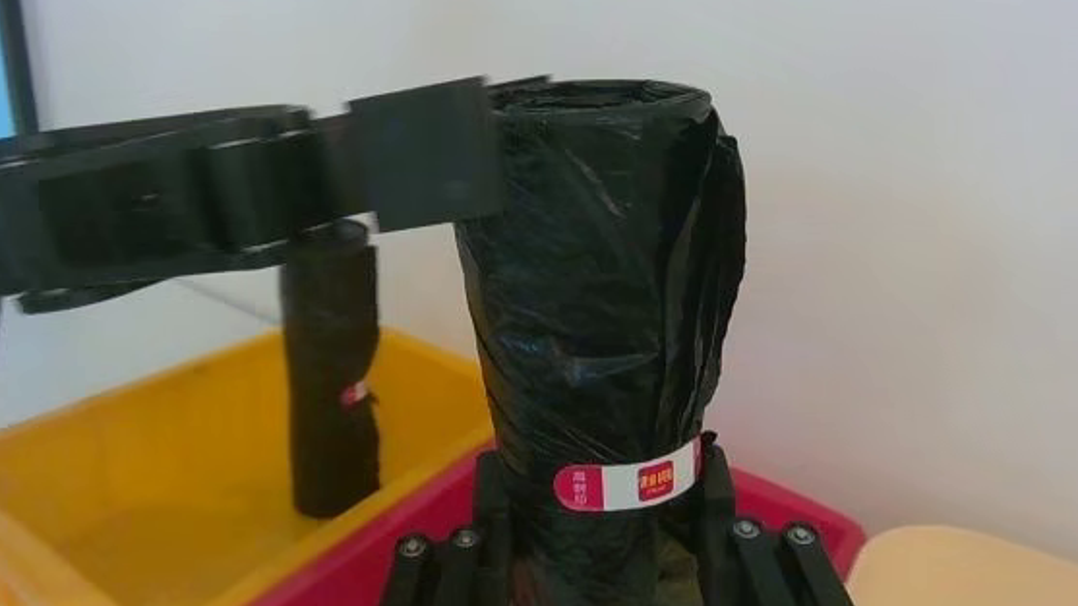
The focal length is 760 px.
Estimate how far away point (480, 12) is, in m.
0.439
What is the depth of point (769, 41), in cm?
36.5
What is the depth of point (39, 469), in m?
0.341
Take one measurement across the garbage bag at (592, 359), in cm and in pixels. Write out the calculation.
True span ≈ 4.5 cm
Edges: (480, 359), (718, 359)
Span in pixels = 718 - 480 = 238 px
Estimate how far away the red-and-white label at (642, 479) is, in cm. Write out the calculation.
True span ≈ 2.9 cm
Edges: (557, 497), (698, 468)
Span in pixels = √((698 - 557)² + (497 - 468)²) = 144 px
Distance = focal length · true span / span in pixels = 760 · 2.9 / 144 = 15.3 cm
